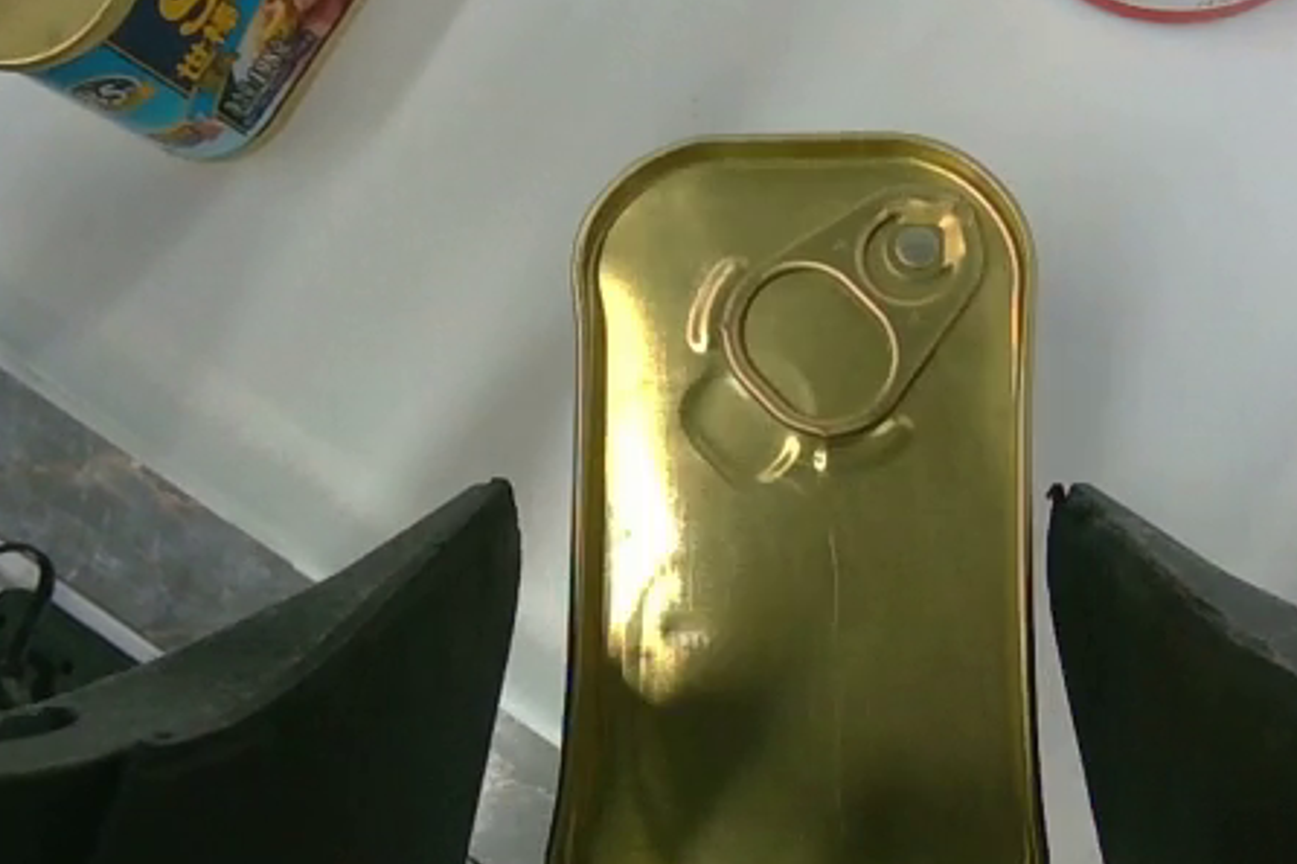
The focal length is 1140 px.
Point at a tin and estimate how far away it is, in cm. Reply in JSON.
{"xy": [798, 839], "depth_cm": 12.6}
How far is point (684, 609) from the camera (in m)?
0.132
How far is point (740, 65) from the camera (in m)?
0.192
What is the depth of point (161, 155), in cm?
19.7
